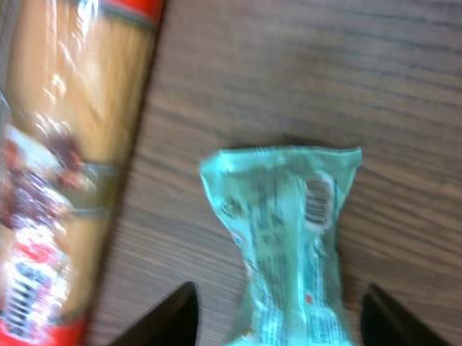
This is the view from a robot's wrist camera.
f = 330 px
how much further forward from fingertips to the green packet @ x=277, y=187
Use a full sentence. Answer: Only counting the approach direction, the green packet @ x=277, y=187 is forward of the fingertip plane by 7.4 centimeters.
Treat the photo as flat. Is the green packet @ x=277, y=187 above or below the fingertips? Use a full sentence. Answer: The green packet @ x=277, y=187 appears above the fingertips in the photo.
